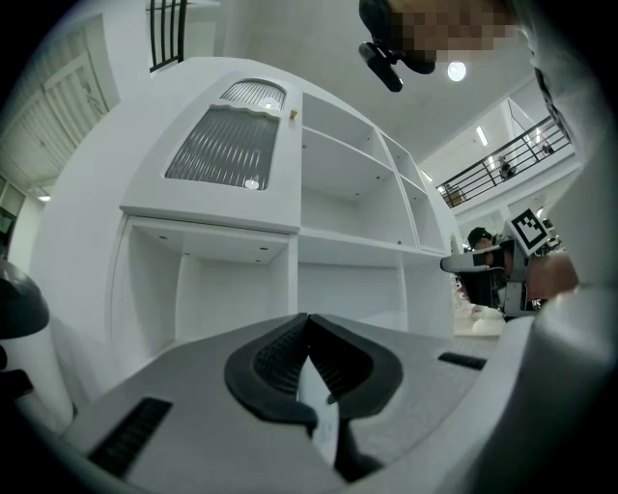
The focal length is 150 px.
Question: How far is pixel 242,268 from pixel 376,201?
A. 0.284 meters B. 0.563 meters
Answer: B

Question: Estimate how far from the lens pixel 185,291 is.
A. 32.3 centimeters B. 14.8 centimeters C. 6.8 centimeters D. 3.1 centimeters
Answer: A

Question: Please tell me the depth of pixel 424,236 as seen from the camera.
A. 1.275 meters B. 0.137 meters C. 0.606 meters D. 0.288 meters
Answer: C

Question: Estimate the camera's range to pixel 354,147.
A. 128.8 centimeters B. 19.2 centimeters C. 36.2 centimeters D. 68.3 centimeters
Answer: D

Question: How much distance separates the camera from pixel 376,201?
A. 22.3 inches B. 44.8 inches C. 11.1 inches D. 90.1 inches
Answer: A

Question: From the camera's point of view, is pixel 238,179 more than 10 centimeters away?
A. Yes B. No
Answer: A

